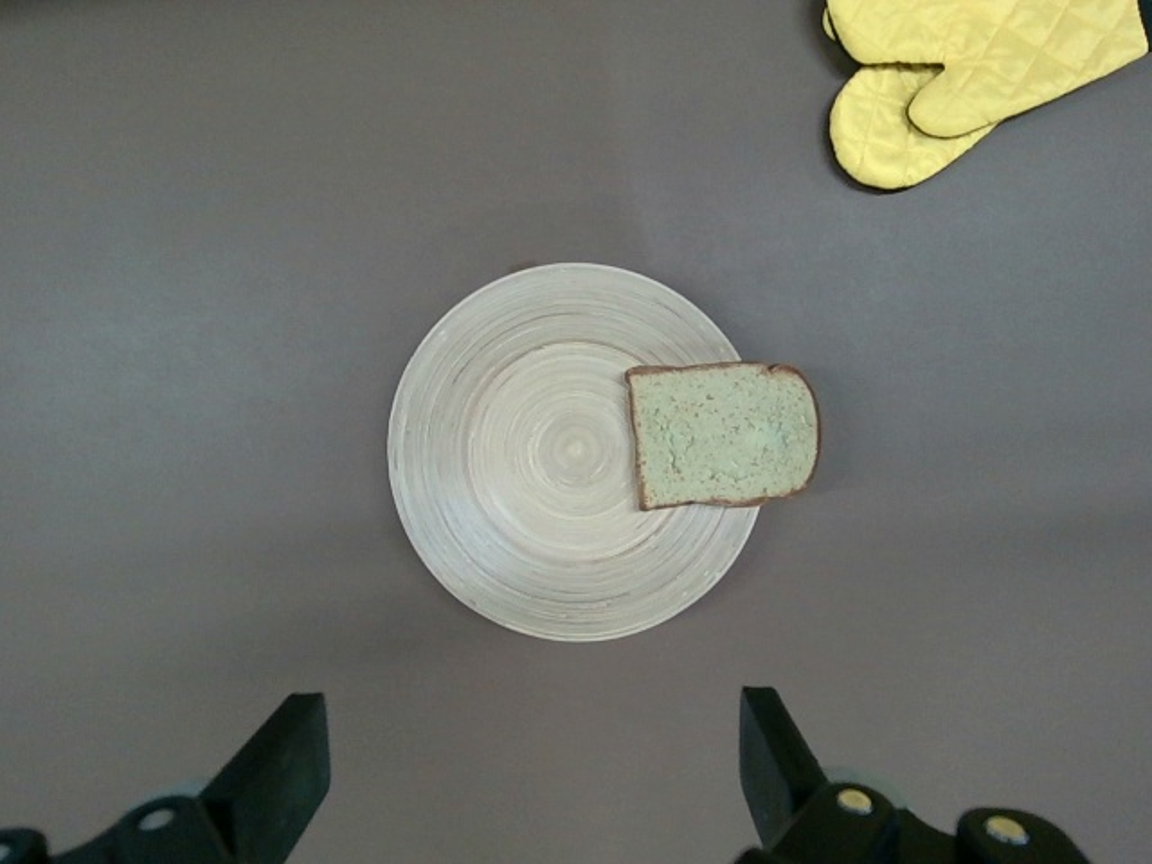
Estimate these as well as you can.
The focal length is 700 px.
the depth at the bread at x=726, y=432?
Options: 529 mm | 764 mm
529 mm

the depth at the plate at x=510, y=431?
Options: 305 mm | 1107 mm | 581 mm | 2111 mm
581 mm

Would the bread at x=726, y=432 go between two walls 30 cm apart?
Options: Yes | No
Yes

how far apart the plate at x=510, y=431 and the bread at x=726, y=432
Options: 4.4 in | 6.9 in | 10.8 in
6.9 in

